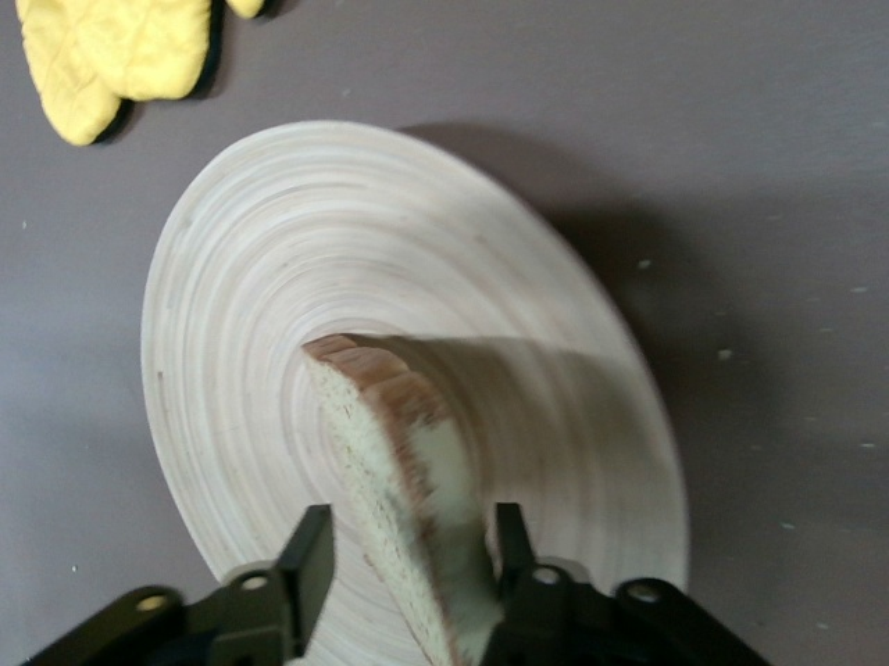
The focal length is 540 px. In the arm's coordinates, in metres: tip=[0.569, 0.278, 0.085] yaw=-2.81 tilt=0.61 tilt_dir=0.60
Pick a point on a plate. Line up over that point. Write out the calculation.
Plate: at (347, 236)
Going straight down, the gripper lands at: (412, 530)
Error right in the image ≈ -0.079 m
Error up in the image ≈ 0.080 m
Image right, in the arm's axes = (cos(yaw), sin(yaw)) = (cos(-2.81), sin(-2.81)) = (-0.946, -0.326)
Image up, in the arm's axes = (-sin(yaw), cos(yaw)) = (0.326, -0.946)
Move = error right × image right + error up × image up = -0.079 × (-0.946, -0.326) + 0.080 × (0.326, -0.946) = (0.101, -0.050) m
Goal = tip + move = (0.569, 0.278) + (0.101, -0.050) = (0.670, 0.228) m
Length of the move = √(0.101² + (-0.050)²) = 0.113 m
Lined up before the move (within 0.02 m)? 0.113 ≥ 0.02, so no
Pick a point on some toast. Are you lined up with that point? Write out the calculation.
Toast: at (397, 457)
Going straight down, the gripper lands at: (412, 530)
Error right in the image ≈ 0.003 m
Error up in the image ≈ 0.030 m
Image right, in the arm's axes = (cos(yaw), sin(yaw)) = (cos(-2.81), sin(-2.81)) = (-0.946, -0.326)
Image up, in the arm's axes = (-sin(yaw), cos(yaw)) = (0.326, -0.946)
Move = error right × image right + error up × image up = 0.003 × (-0.946, -0.326) + 0.030 × (0.326, -0.946) = (0.007, -0.029) m
Goal = tip + move = (0.569, 0.278) + (0.007, -0.029) = (0.576, 0.249) m
Length of the move = √(0.007² + (-0.029)²) = 0.030 m
Lined up (within 0.02 m)? 0.030 ≥ 0.02, so no
